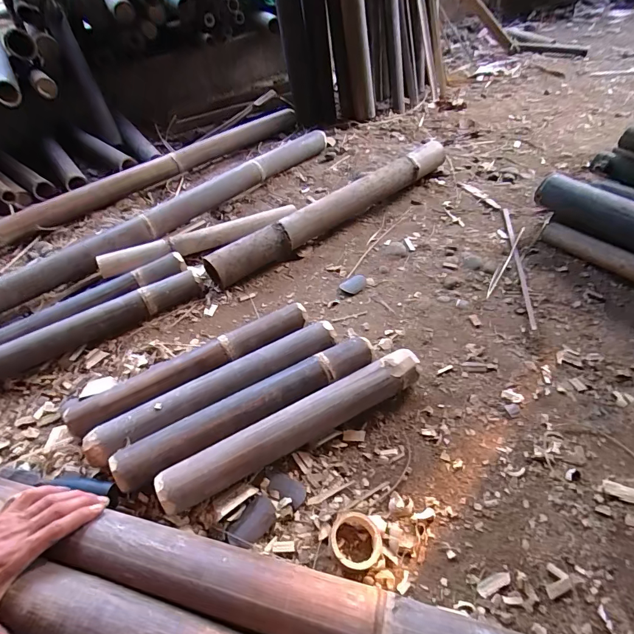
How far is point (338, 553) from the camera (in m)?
0.432
